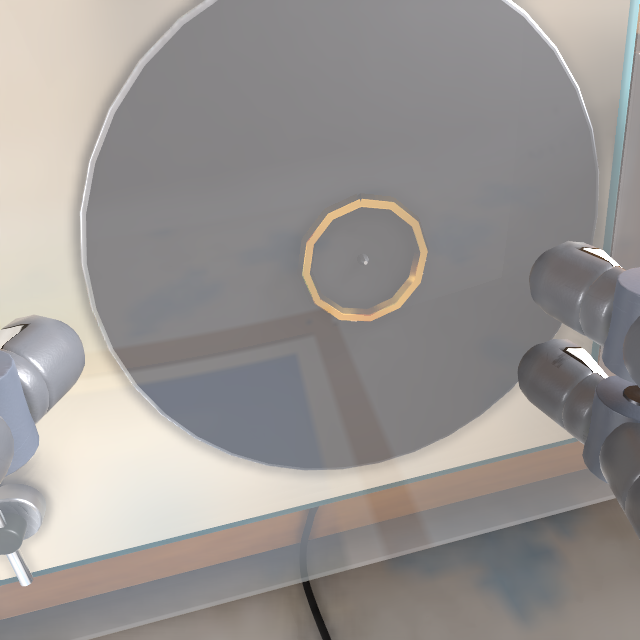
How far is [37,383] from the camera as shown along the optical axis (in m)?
0.112

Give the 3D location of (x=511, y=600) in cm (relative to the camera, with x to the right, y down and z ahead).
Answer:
(15.2, 22.3, 46.4)

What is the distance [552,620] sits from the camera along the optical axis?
0.445m

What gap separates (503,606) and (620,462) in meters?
0.422

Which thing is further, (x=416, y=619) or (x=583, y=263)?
(x=416, y=619)

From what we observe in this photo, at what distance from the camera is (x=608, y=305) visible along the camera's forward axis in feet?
0.338

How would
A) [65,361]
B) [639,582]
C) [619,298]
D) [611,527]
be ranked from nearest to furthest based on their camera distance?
[619,298]
[65,361]
[639,582]
[611,527]

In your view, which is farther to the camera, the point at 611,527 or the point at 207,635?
the point at 611,527

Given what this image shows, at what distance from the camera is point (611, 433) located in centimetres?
10.6

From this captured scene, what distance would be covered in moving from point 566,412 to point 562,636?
40.3cm

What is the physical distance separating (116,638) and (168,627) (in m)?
0.042

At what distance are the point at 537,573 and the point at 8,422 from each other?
1.592ft

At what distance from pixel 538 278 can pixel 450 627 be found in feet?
1.363

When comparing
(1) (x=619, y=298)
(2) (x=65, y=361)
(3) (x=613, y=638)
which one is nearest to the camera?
(1) (x=619, y=298)

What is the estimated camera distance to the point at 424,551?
1.691ft

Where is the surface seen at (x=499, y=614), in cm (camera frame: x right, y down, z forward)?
(14.0, 22.9, 45.4)

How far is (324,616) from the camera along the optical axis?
1.541ft

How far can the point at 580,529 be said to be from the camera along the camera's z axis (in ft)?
1.698

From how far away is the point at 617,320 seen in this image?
0.101 metres

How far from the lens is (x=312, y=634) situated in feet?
1.499

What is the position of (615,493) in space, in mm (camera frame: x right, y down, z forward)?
(52, 30, 102)

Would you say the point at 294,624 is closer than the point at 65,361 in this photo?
No

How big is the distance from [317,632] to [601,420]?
419mm
